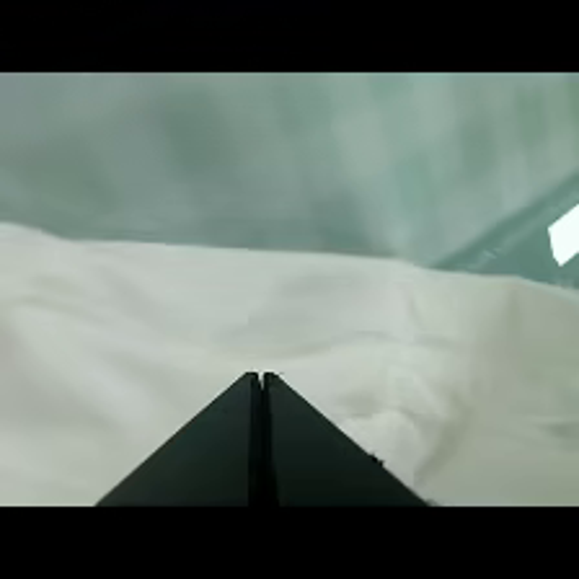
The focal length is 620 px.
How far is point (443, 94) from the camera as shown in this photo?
17.43 inches

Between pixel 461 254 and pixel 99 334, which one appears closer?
pixel 99 334

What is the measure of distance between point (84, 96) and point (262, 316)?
162mm

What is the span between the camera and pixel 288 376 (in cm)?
39.5

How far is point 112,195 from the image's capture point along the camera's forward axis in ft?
1.013

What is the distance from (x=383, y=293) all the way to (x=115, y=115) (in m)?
0.225

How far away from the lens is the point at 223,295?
0.361 m

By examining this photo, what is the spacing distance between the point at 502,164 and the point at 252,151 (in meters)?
0.246

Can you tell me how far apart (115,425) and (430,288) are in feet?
0.835

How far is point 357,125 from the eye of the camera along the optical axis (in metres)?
0.399

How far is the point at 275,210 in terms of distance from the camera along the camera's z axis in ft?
1.219

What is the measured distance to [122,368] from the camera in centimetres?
33.3

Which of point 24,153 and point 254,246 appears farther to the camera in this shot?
point 254,246

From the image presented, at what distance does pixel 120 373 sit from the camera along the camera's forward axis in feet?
1.090

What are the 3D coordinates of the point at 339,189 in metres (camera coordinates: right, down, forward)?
(0.045, -0.071, 0.400)

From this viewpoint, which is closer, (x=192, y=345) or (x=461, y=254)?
(x=192, y=345)

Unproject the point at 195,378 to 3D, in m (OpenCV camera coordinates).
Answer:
(-0.043, 0.046, 0.360)

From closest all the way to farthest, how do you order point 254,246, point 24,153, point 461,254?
point 24,153
point 254,246
point 461,254

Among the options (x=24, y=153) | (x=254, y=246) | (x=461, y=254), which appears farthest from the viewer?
(x=461, y=254)

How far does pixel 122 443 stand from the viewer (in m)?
0.341

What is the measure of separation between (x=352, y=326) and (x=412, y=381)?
75mm

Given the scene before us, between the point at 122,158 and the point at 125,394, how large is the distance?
0.125 meters

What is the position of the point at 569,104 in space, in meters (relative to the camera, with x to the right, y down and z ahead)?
(0.263, -0.171, 0.544)
